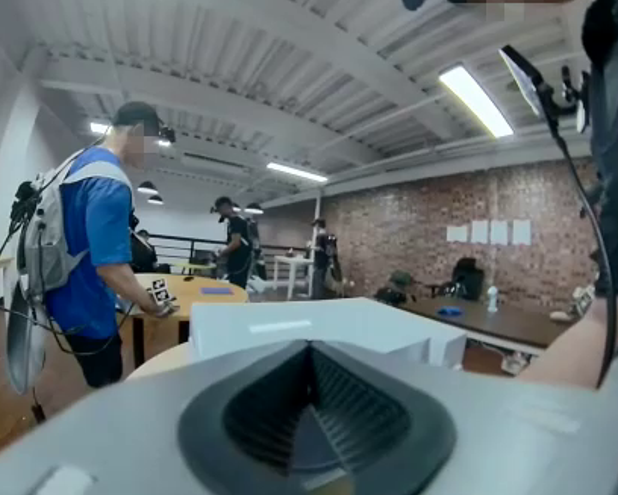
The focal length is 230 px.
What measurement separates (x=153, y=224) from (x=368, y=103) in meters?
4.493

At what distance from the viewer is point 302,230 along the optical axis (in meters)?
5.064

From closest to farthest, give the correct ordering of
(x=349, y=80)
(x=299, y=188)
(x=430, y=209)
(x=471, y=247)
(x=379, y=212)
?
1. (x=349, y=80)
2. (x=471, y=247)
3. (x=430, y=209)
4. (x=379, y=212)
5. (x=299, y=188)

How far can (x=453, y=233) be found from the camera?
2.828 meters

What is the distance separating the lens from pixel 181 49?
1563mm

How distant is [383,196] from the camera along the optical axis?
3.862m

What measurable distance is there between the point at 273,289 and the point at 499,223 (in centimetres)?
386.1

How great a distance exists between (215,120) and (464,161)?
366.8 centimetres

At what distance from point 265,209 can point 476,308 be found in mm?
4989

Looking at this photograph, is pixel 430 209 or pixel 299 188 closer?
pixel 430 209

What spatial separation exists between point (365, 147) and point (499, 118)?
7.603 feet

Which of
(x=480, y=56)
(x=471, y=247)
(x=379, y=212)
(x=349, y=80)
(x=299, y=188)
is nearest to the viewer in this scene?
(x=480, y=56)

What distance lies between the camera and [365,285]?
4.034 meters

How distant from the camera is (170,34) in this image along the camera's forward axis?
1.352m

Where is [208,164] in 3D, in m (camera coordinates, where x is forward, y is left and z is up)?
(4.143, 2.013, 1.652)

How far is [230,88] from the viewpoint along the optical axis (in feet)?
7.416

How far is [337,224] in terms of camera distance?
15.707 feet

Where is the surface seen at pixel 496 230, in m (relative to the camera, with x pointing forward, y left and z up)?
(2.361, -2.285, 0.167)

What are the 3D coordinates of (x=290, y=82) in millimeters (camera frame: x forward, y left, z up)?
(2155, 200, 1821)

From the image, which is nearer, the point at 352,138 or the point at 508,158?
the point at 508,158

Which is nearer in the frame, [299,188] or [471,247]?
[471,247]

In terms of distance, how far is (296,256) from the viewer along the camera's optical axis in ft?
14.784

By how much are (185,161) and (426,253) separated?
178.37 inches
